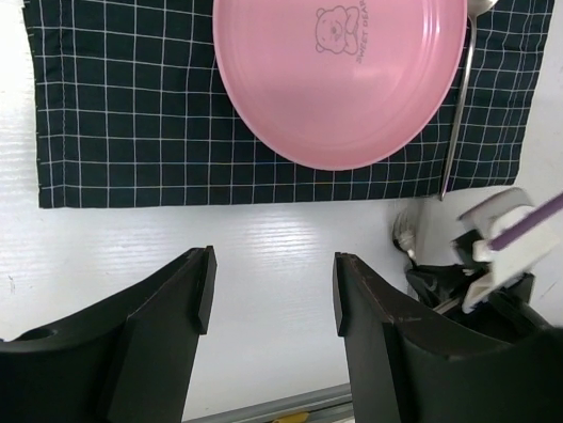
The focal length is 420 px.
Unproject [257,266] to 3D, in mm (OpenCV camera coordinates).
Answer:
(-20, 47, 359)

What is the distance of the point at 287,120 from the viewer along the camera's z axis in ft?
1.013

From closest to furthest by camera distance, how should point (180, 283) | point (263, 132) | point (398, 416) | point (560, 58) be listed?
point (398, 416) → point (180, 283) → point (263, 132) → point (560, 58)

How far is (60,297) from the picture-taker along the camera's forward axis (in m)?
0.311

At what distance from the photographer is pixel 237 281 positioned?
357 millimetres

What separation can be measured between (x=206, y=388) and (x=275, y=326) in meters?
0.086

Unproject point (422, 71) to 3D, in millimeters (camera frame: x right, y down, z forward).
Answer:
(113, -112, 333)

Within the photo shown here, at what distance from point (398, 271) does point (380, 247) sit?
40mm

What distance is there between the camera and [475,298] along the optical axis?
0.949 ft

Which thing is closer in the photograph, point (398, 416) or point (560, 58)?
point (398, 416)

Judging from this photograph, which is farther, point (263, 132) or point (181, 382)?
point (263, 132)

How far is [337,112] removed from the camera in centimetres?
32.4

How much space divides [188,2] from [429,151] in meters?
0.227

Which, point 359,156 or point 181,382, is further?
point 359,156

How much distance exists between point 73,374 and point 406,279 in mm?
387

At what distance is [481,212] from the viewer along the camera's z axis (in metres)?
0.261

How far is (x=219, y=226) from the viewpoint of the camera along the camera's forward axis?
0.335 m

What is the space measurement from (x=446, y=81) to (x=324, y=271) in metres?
0.191

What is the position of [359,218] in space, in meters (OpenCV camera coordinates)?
(0.071, 0.006, 0.380)

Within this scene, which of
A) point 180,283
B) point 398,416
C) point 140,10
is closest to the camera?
point 398,416

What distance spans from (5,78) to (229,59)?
5.37 inches

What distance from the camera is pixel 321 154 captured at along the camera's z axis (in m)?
0.318

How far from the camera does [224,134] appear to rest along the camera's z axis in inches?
11.82
